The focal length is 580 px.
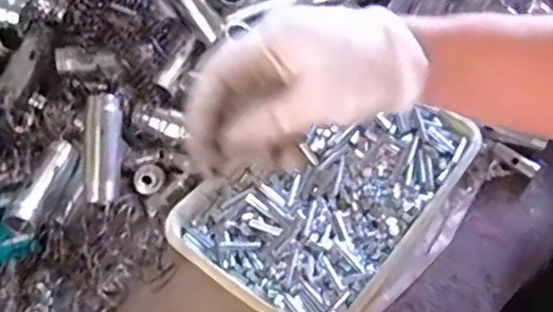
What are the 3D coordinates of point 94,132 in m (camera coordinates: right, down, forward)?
(-0.118, -0.015, 0.375)

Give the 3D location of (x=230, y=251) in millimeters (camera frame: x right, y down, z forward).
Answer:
(-30, 63, 380)

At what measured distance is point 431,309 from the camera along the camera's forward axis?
15.16 inches

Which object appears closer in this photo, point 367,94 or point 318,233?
point 367,94

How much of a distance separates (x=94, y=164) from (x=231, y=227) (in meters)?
0.098

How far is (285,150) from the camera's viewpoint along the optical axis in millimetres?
301

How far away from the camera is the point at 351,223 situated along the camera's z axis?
1.295ft

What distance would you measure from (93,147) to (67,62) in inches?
3.27

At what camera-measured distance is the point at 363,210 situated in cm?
39.9

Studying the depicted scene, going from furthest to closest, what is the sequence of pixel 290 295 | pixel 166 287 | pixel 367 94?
pixel 166 287 > pixel 290 295 > pixel 367 94

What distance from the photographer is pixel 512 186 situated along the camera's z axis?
16.95 inches

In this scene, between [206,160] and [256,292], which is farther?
[256,292]

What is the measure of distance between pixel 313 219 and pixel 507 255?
5.60 inches

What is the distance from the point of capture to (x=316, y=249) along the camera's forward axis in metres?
0.378

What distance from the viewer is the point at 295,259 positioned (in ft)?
1.223

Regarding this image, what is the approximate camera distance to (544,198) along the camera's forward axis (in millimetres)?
429

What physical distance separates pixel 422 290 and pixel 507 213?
0.091 meters

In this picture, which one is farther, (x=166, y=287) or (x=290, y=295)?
(x=166, y=287)

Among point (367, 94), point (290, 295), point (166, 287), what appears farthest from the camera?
point (166, 287)

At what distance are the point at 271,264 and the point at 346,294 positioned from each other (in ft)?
0.169

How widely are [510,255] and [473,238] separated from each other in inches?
1.16

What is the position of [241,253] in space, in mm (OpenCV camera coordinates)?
(-23, 64, 380)

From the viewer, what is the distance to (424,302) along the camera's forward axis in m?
0.386
